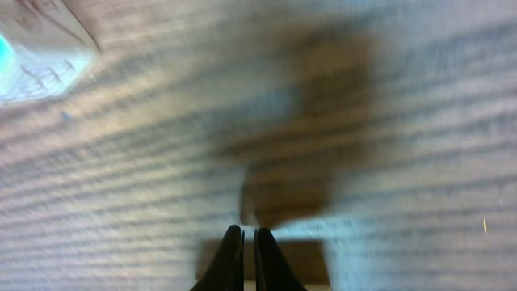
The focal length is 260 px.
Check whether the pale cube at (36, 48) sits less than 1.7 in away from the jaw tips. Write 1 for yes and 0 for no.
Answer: 0
